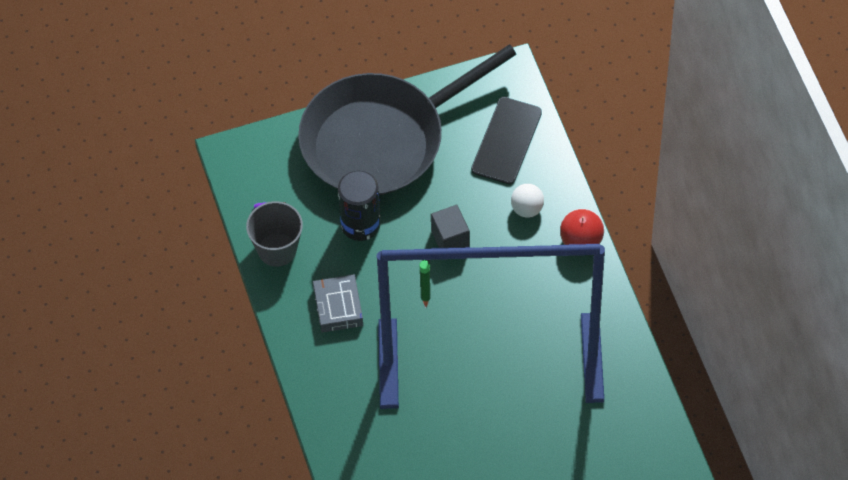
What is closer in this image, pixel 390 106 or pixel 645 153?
pixel 390 106

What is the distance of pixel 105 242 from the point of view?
231.60 inches

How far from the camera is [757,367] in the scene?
531.6 centimetres

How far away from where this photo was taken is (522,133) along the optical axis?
16.324ft

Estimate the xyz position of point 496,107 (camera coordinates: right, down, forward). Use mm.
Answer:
(123, -224, 5003)

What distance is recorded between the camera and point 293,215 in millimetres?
4837

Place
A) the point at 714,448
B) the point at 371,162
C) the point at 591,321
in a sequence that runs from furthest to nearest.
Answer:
the point at 714,448, the point at 371,162, the point at 591,321

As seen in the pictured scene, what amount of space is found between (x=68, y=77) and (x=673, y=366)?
1395 mm

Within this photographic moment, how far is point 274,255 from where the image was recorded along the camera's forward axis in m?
4.81

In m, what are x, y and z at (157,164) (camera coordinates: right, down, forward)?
(-0.539, -0.153, 5.973)

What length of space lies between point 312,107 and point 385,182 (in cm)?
18.1

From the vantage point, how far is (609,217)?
5891 millimetres

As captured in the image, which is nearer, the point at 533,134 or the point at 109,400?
the point at 533,134

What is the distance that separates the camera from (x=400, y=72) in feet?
19.93

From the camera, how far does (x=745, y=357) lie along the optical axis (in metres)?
5.38

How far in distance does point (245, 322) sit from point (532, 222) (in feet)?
3.45

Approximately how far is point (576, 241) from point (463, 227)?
0.19 metres
